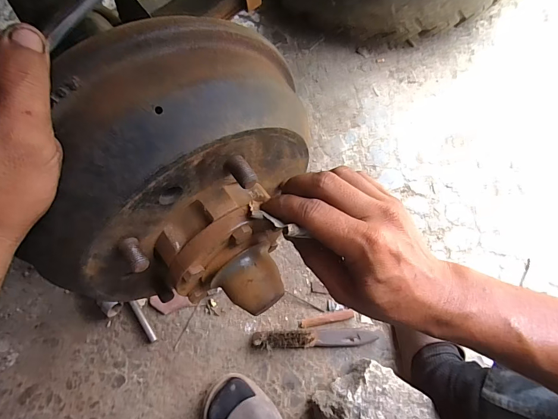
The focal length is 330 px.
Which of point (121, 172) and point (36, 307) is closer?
point (121, 172)

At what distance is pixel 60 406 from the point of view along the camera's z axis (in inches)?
23.51

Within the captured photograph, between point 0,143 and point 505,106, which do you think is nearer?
point 0,143

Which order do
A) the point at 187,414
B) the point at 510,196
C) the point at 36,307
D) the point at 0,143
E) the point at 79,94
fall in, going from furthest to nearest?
the point at 510,196
the point at 36,307
the point at 187,414
the point at 79,94
the point at 0,143

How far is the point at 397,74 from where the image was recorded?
87.1 centimetres

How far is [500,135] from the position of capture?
797mm

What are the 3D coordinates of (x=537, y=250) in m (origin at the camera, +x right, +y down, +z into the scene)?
(0.537, 0.085, 0.695)

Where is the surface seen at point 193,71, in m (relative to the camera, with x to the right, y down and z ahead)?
(-0.053, -0.085, 0.206)

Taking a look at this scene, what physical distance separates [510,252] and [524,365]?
571 mm

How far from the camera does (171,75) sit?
200 millimetres

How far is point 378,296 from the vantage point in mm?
226

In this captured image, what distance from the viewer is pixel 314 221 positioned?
22.5 cm

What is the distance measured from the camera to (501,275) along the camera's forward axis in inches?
26.95

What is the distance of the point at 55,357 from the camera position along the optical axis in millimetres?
631

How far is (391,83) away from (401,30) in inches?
4.80

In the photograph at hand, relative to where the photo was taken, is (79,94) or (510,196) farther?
(510,196)

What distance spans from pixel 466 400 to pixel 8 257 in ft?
1.870

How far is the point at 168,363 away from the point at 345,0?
2.766ft

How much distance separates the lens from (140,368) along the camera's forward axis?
2.054 feet

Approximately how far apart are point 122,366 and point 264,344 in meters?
0.273

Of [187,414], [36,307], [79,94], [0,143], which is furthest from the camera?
[36,307]

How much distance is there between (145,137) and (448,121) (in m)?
0.810

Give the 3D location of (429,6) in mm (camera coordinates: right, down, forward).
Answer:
(332, -446, 736)
